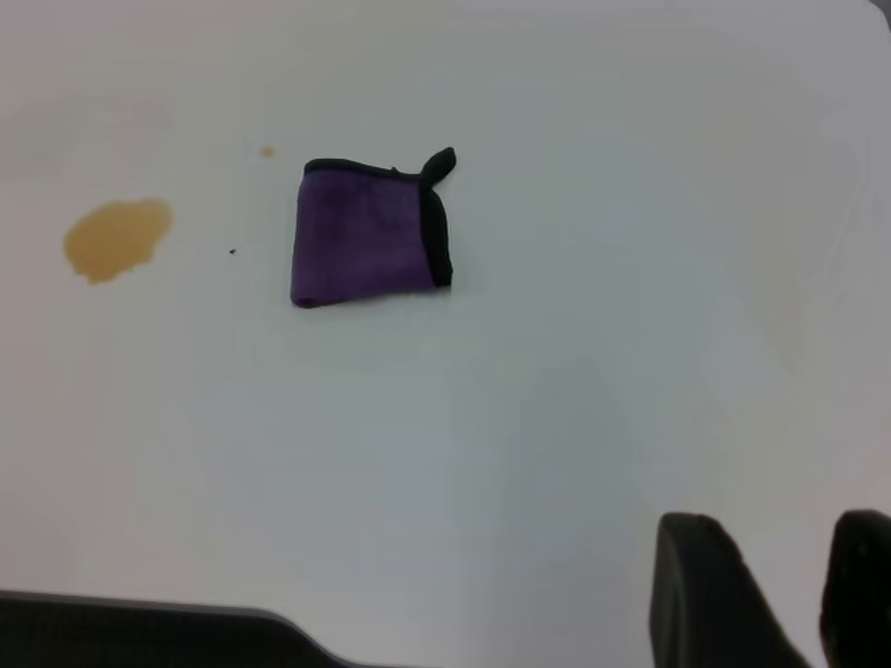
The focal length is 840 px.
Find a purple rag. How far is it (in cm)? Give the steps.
Position in the image: (372, 233)
Edges: (297, 234), (446, 223)
Apparent size = sqrt((446 - 297)**2 + (234 - 223)**2) = 149 px
True size ~ 10.2 cm
Distance = focal length * true size / apparent size = 840 * 10.2 / 149 = 57.5 cm
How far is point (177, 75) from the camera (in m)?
0.674
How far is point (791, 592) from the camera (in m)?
0.464
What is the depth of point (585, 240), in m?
0.590
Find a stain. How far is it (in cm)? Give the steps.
Position in the image: (116, 237)
Edges: (70, 260), (171, 211)
Apparent size = sqrt((171 - 70)**2 + (260 - 211)**2) = 112 px
True size ~ 7.5 cm
Distance = focal length * true size / apparent size = 840 * 7.5 / 112 = 56.2 cm
